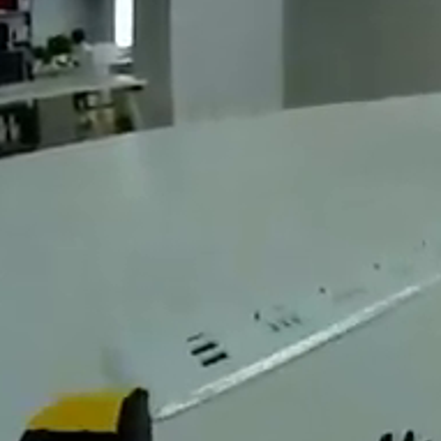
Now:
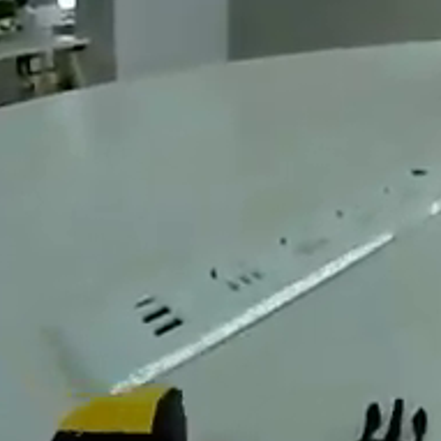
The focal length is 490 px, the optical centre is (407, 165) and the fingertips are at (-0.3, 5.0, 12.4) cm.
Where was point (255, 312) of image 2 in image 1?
[291, 351]
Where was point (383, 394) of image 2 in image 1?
[398, 426]
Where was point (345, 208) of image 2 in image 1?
[382, 261]
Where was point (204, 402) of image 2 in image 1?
[238, 426]
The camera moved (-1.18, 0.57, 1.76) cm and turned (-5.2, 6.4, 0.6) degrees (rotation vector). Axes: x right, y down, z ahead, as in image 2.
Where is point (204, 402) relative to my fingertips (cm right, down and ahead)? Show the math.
In image 1: (238, 426)
Lens distortion: too large to triangulate
Estimated depth: about 13.1 cm
Right of the camera: about -6.4 cm
Down from the camera: about 7.5 cm
From the fingertips = (right, down, depth) - fingertips = (-6.4, 7.5, 13.1) - (-0.3, 5.0, 12.4) = (-6.1, 2.5, 0.7) cm
Between the fingers? no
